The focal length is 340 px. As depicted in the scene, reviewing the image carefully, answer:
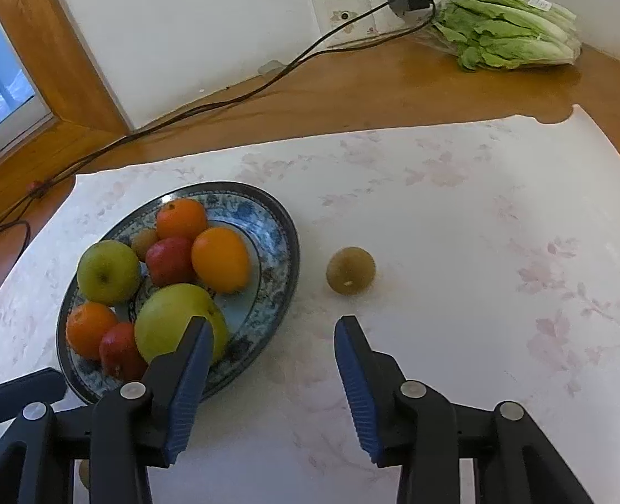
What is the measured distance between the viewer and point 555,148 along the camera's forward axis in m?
0.206

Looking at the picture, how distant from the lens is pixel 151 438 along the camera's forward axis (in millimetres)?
61

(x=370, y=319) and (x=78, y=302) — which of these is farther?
(x=78, y=302)

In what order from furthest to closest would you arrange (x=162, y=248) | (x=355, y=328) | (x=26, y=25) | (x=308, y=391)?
(x=26, y=25) → (x=162, y=248) → (x=308, y=391) → (x=355, y=328)

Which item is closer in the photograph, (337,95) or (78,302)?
(78,302)

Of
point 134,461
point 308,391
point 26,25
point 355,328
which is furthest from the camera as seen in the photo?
point 26,25

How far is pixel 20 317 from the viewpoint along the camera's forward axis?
0.229 meters

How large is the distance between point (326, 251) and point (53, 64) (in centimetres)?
47.2

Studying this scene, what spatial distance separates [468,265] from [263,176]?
173mm

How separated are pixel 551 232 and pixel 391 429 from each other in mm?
162

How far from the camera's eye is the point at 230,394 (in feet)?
0.512

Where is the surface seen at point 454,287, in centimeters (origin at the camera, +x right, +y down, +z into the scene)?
(7.4, 1.9, 16.4)

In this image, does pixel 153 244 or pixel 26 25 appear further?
pixel 26 25

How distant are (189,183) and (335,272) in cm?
19.6

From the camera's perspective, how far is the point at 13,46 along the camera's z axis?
11.16 inches

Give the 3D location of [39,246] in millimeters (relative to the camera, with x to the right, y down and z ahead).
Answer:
(-302, -3, 298)

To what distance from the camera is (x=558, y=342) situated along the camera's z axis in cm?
12.7

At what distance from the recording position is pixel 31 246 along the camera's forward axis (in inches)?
11.96

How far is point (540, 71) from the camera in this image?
29.9 cm

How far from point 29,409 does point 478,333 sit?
0.566 feet

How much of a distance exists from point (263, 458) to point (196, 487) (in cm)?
3.6

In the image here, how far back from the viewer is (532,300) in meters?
0.145

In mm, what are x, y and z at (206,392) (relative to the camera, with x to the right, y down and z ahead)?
(-45, 64, 141)
